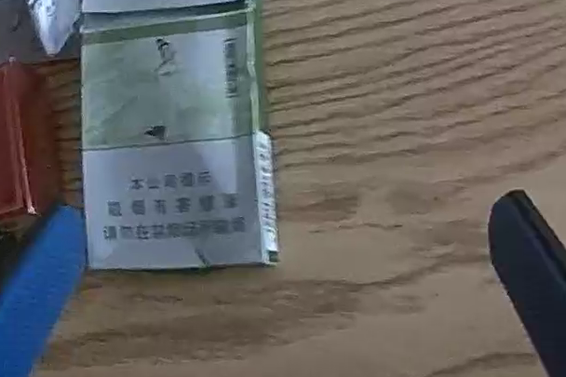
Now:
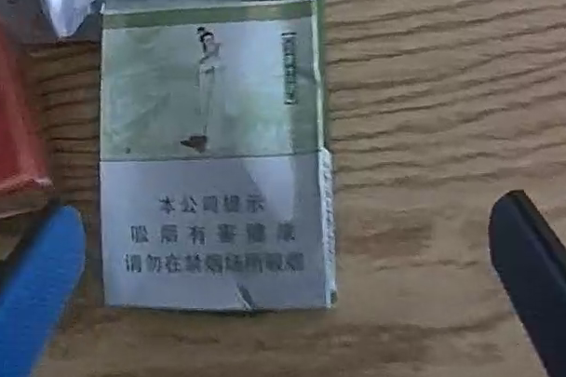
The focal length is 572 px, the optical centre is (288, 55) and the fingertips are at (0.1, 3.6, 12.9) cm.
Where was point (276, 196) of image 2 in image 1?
[221, 172]
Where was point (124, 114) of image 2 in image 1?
[100, 113]
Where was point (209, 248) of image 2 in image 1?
[170, 217]
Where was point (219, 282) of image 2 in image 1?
[179, 245]
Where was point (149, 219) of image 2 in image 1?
[122, 196]
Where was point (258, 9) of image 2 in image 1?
[205, 22]
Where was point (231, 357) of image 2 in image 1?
[192, 312]
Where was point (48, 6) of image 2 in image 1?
[39, 30]
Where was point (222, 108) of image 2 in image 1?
[177, 103]
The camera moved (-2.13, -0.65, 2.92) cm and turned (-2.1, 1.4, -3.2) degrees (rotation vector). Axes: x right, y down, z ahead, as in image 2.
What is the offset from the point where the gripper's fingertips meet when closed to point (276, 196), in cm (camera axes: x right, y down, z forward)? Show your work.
Match in image 1: (221, 172)
Lens distortion: small
Without the rotation = (221, 172) rotated by (2.1, -1.4, 3.2) degrees = (201, 146)
Disparity in x = 201 − 276 = -75 px
Pixels from centre = 201 − 288 = -87 px
Depth = (focal length × move right − pixels from centre × move ahead) / disparity = (572 × (-2.13) − (-87) × 2.92) / (-75) = (-1218.36 − (-254.04)) / (-75) = -964.32 / (-75) = 12.9 cm
Right of the camera = (x − centre x) × depth / focal length = (276 − 288) × 12.9 / 572 = -0.3 cm
Down from the camera = (y − centre y) × depth / focal length = (196 − 55) × 12.9 / 572 = 3.2 cm
From the fingertips = (right, down, depth) − fingertips = (-0.3, 3.2, 12.9) − (0.1, 3.6, 12.9) = (-0.4, -0.4, 0.0) cm
Between the fingers? yes
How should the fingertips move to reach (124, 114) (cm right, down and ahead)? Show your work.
Match in image 1: (100, 113)
Lens distortion: too large to triangulate
Estimated depth ≈ 13.4 cm
Right of the camera ≈ -4.0 cm
Down from the camera ≈ 1.4 cm
From the fingertips = (right, down, depth) − fingertips = (-4.0, 1.4, 13.4) − (0.1, 3.6, 12.9) = (-4.1, -2.2, 0.5) cm
Between the fingers? no
